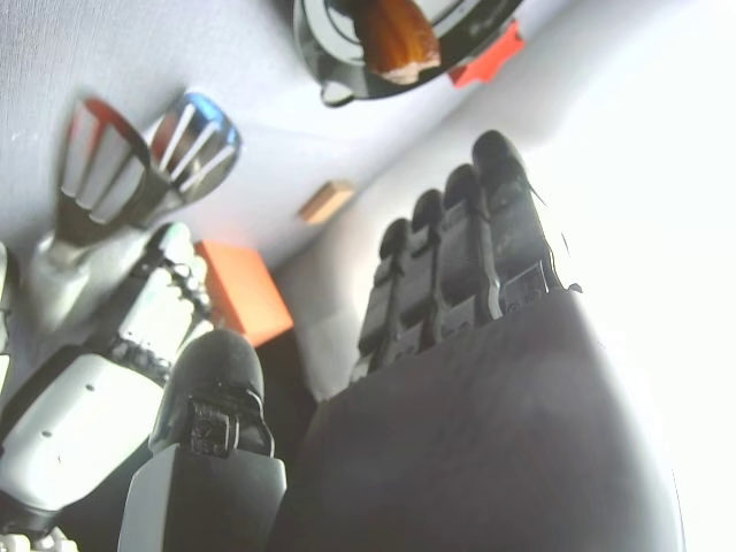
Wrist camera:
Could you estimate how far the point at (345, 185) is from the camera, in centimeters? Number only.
40.1
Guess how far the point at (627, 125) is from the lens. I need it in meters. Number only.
0.322
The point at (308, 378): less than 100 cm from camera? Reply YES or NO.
YES
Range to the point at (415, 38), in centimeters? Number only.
19.2
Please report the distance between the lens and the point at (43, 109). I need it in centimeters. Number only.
16.4
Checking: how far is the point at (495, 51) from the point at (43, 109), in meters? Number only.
0.283
